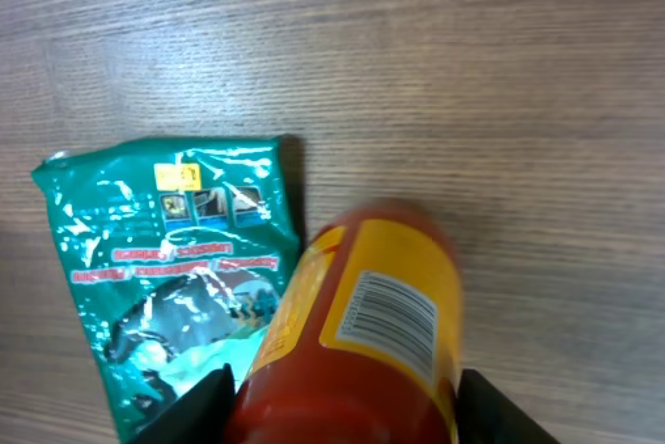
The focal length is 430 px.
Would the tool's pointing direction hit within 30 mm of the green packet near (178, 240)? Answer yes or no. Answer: No
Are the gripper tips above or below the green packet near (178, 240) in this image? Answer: In the image, the gripper tips are below the green packet near (178, 240).
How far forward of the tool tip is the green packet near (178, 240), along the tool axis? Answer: To be level with the green packet near (178, 240), the gripper must still advance 4.5 in.
